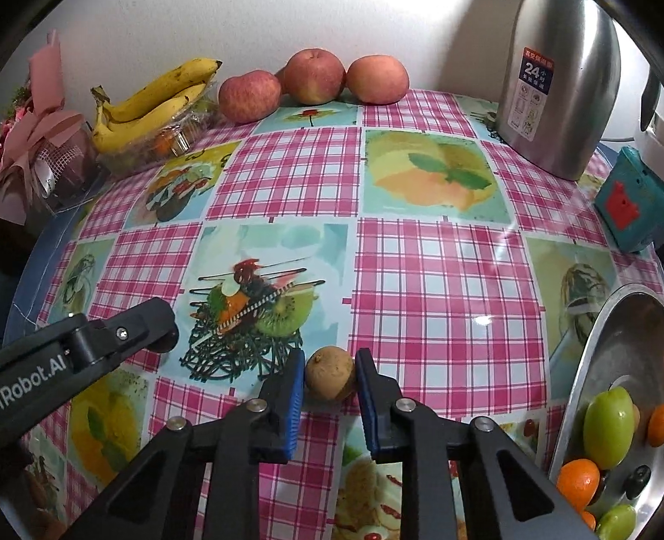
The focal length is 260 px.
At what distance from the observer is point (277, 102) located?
10.34 inches

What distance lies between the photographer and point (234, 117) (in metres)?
0.260

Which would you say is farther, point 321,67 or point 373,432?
point 321,67

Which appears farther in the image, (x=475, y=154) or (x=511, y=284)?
(x=475, y=154)

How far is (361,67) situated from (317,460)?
0.344 metres

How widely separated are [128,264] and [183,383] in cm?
13.1

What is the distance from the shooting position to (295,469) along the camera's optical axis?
0.102 m

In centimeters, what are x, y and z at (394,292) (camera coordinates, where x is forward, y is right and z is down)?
(14.3, 3.5, 1.2)

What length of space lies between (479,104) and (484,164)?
6.12 inches

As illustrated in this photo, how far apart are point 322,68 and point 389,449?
33.1 cm

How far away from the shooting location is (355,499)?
3.59 inches

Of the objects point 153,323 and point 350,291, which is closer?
point 153,323

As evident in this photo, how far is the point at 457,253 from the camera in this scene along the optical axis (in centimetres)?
15.1

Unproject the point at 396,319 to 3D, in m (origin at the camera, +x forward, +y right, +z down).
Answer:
(0.135, 0.035, 0.026)

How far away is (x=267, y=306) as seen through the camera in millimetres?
149

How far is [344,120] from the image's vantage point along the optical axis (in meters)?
0.243

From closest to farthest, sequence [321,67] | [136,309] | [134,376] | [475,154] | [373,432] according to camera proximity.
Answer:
[373,432]
[136,309]
[134,376]
[475,154]
[321,67]

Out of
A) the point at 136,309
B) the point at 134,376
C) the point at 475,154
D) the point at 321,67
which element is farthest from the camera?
the point at 321,67

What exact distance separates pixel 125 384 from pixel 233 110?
0.963 ft

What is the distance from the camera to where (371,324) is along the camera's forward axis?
136mm

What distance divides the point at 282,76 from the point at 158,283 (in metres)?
0.273

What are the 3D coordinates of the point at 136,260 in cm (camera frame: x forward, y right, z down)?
(18.5, -17.1, -1.1)

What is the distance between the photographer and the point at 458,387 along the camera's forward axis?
11.3 cm
